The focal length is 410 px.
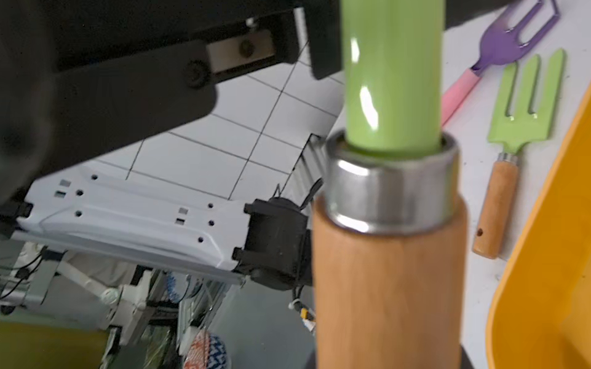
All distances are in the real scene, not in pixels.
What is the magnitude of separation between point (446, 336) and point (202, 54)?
0.249 ft

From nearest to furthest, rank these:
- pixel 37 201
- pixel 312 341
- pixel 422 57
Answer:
pixel 422 57 → pixel 37 201 → pixel 312 341

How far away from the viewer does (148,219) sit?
0.487 m

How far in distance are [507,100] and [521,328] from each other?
213mm

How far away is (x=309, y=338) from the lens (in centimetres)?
62.5

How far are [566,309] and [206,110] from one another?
0.290 meters

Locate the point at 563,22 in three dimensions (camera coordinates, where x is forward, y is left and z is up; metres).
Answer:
(0.344, -0.259, 0.147)

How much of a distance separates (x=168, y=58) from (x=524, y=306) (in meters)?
0.268

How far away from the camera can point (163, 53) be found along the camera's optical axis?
0.095 m

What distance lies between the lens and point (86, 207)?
470 mm

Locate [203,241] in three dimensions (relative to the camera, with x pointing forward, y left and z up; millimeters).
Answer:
(502, 94, -55)

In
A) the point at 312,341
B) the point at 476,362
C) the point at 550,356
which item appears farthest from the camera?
the point at 312,341

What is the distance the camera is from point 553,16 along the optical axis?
35.0 centimetres

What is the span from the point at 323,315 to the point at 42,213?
1.505ft

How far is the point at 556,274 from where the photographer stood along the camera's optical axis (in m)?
0.265

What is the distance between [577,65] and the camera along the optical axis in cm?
31.6

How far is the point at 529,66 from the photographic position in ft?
1.193

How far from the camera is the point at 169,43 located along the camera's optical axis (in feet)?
0.320

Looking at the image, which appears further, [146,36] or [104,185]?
[104,185]

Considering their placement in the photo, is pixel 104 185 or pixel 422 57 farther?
pixel 104 185

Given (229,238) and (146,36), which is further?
(229,238)

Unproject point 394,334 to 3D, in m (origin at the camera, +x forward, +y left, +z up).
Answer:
(0.059, -0.014, -0.019)

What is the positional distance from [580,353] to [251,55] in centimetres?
28.5
